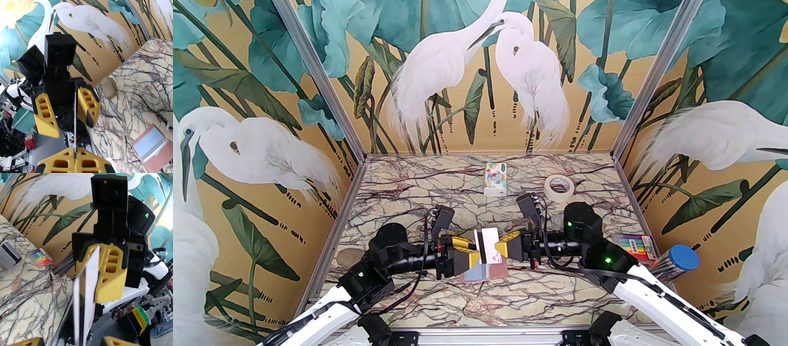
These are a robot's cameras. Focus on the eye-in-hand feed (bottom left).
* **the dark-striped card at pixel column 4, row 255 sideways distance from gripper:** 220 millimeters left
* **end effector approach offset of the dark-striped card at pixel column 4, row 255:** 377 millimeters
